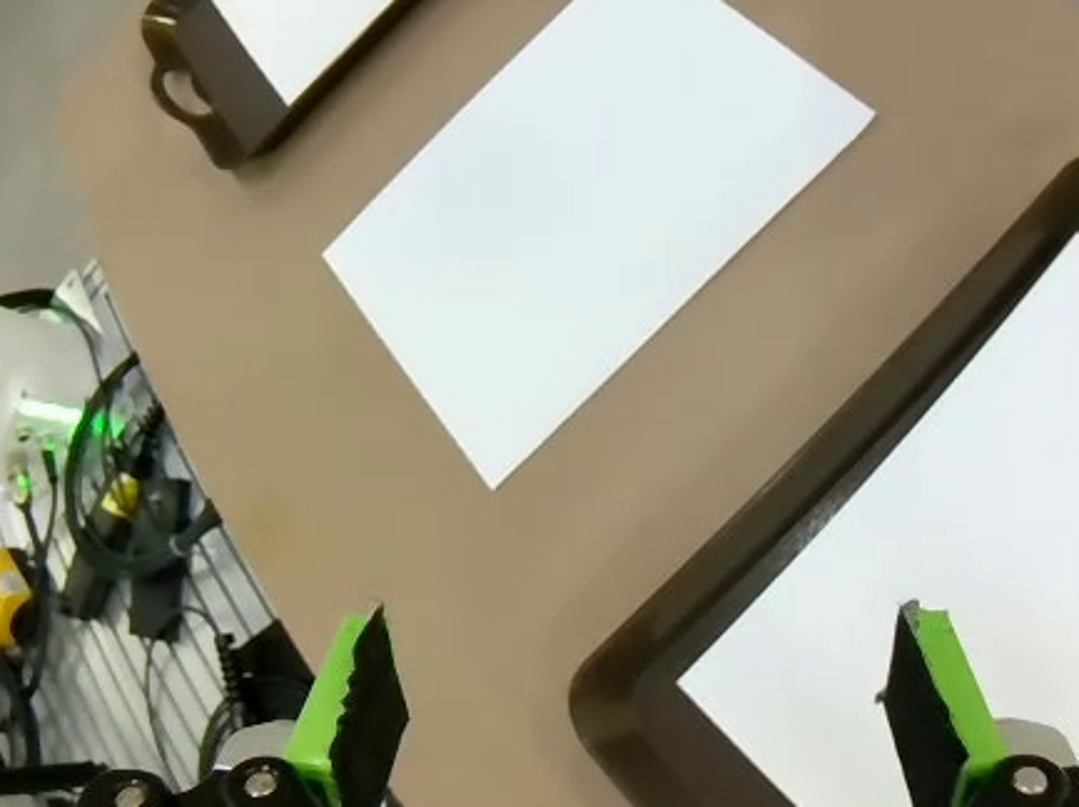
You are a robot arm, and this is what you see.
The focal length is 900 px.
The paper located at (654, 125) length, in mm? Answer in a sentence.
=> I make the paper located at (654, 125) about 294 mm.
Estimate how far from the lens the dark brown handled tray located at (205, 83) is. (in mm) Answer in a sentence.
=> That's 666 mm.
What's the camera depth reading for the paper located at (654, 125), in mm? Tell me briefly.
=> Close to 514 mm.
